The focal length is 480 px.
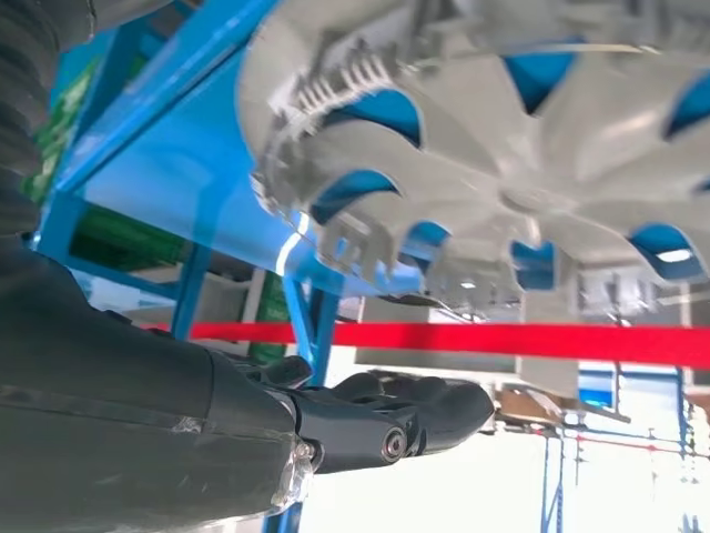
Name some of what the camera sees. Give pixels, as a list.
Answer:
- cover (580, 133)

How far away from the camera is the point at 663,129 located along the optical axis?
0.724ft

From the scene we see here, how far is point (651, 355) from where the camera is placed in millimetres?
492

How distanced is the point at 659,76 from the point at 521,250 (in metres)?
0.205

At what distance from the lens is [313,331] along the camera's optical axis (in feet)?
1.996

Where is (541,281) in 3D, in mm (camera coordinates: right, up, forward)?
(161, -13, 408)

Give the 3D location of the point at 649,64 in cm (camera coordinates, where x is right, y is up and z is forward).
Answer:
(12.0, 8.2, 19.2)

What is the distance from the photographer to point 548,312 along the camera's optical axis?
0.407 metres

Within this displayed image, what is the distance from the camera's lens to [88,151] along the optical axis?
0.366 m

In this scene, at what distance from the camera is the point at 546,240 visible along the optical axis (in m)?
0.351

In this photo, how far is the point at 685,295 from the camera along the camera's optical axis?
34.1cm

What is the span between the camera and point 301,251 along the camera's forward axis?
493 millimetres
